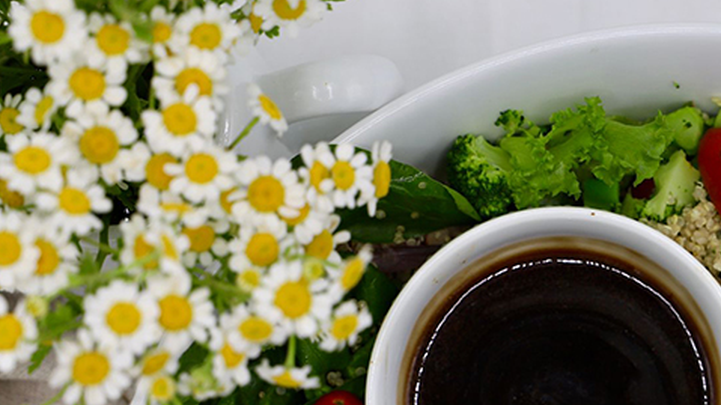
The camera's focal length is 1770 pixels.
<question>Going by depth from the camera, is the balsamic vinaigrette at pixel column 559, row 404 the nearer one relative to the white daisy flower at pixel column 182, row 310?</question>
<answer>no</answer>
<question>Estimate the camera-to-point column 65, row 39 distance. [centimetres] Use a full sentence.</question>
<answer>The estimated depth of point column 65, row 39 from the camera is 31.5 cm.</answer>
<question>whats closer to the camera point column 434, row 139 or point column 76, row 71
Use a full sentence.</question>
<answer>Checking point column 434, row 139 against point column 76, row 71, the one with less depth is point column 76, row 71.</answer>
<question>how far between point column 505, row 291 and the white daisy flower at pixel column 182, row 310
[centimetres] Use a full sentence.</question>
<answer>The direct distance between point column 505, row 291 and the white daisy flower at pixel column 182, row 310 works out to 12.4 cm.</answer>
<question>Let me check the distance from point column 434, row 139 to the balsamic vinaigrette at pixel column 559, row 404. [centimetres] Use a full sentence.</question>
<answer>The straight-line distance between point column 434, row 139 and the balsamic vinaigrette at pixel column 559, row 404 is 6.9 cm.</answer>
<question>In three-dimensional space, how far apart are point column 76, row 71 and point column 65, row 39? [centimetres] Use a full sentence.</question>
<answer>The straight-line distance between point column 76, row 71 and point column 65, row 39 is 0.8 cm.</answer>
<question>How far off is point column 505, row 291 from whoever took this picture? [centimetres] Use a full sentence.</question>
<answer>Along the camera's viewing axis, point column 505, row 291 is 42.3 cm out.</answer>
